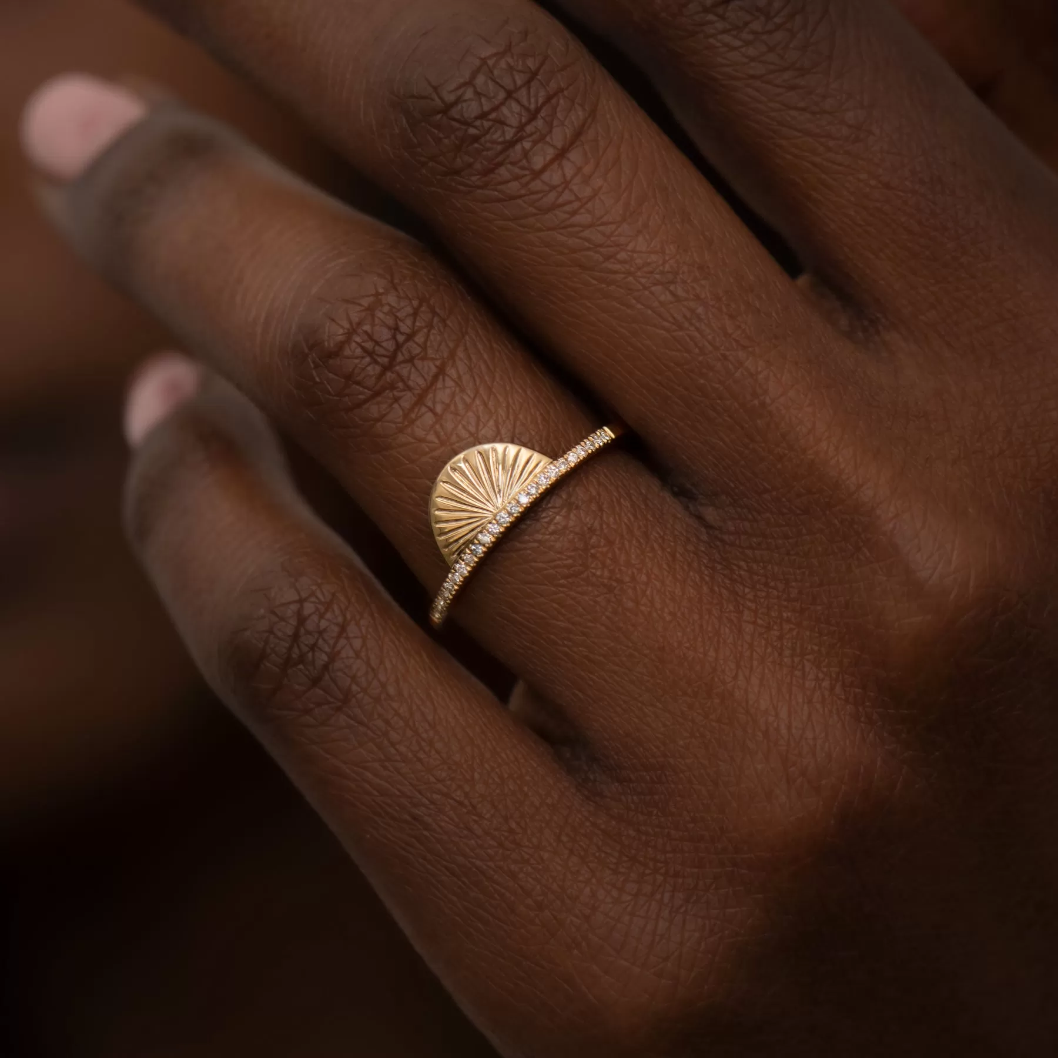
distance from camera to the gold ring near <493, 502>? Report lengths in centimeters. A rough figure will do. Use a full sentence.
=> From the lens, the gold ring near <493, 502> is about 11 centimeters away.
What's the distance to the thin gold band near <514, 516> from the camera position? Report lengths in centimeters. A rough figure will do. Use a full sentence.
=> The range from the camera to the thin gold band near <514, 516> is 11 centimeters.
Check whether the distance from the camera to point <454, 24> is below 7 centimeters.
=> no
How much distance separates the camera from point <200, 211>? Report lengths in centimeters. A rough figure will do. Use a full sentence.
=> Seen from the camera, point <200, 211> lies at a depth of 13 centimeters.
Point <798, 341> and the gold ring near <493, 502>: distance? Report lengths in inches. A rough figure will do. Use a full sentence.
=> Point <798, 341> and the gold ring near <493, 502> sit about 1 inch from each other.
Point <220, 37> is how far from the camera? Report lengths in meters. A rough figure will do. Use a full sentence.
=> The camera sees point <220, 37> at a depth of 0.13 meters.
